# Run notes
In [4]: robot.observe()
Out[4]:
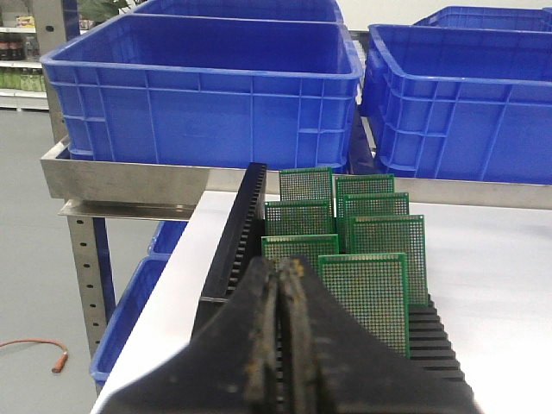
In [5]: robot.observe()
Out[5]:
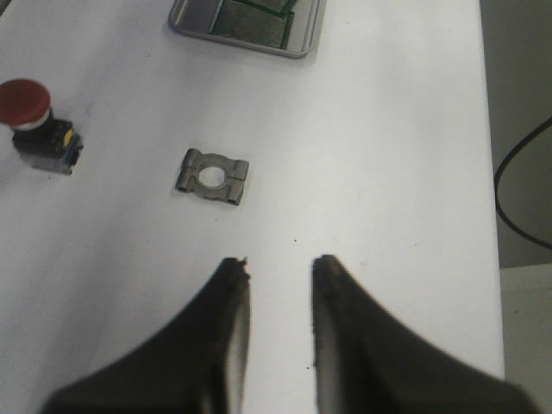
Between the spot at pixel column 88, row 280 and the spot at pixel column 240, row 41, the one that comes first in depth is the spot at pixel column 88, row 280.
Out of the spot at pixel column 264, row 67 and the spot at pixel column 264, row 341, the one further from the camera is the spot at pixel column 264, row 67.
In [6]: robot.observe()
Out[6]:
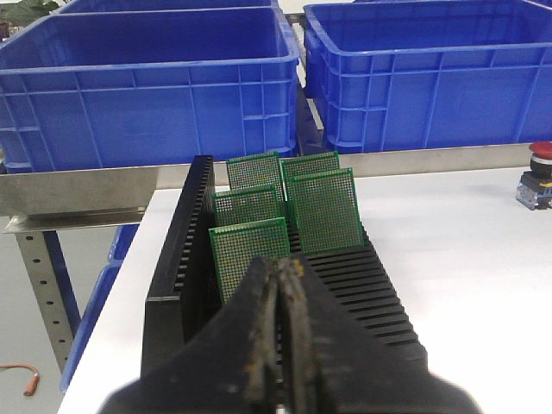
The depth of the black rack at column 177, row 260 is 29 centimetres.
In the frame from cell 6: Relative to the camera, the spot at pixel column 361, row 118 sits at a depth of 60 centimetres.
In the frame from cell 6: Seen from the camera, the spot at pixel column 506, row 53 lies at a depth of 56 centimetres.
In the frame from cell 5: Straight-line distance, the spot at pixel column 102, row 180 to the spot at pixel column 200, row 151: 8 centimetres.
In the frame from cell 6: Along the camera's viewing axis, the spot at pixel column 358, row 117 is 60 centimetres out.
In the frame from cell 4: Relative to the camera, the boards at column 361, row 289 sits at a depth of 30 centimetres.
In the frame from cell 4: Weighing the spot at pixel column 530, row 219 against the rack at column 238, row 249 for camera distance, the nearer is the rack at column 238, row 249.
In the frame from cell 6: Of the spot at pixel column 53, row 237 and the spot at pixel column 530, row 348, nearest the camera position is the spot at pixel column 530, row 348.
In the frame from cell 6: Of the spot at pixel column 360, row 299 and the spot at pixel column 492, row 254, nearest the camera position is the spot at pixel column 360, row 299.
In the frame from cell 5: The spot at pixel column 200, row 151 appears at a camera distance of 37 centimetres.
